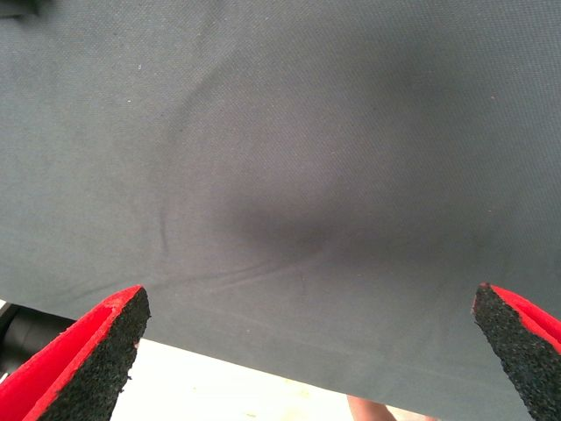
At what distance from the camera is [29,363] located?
6.4 cm

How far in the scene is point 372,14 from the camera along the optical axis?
4.62 inches

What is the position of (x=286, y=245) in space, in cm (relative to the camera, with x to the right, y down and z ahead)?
(0.2, 1.5, 17.6)

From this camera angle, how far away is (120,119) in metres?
0.145

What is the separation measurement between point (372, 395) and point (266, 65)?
0.228 m

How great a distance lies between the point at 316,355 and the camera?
0.223 meters

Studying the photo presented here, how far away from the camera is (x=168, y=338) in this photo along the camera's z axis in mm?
224

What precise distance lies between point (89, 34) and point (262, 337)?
182mm

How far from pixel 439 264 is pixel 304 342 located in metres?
0.097

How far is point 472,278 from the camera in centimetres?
17.9

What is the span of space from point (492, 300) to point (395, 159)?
7.4 centimetres

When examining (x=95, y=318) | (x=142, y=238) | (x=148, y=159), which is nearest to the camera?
(x=95, y=318)

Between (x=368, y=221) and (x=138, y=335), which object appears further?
(x=368, y=221)

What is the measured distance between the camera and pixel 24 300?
0.215 metres

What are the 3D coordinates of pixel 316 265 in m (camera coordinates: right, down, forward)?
(0.019, 0.026, 0.182)

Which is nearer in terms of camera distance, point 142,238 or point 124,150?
point 124,150

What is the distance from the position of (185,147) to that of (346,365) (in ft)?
0.568

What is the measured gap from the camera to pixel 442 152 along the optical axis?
143 millimetres

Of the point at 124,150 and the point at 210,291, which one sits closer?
the point at 124,150

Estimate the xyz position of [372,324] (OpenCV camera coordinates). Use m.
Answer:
(0.054, 0.065, 0.203)

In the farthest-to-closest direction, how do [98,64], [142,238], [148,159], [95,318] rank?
[142,238]
[148,159]
[98,64]
[95,318]

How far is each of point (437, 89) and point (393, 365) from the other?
0.574ft

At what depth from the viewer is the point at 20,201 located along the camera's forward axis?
0.171m
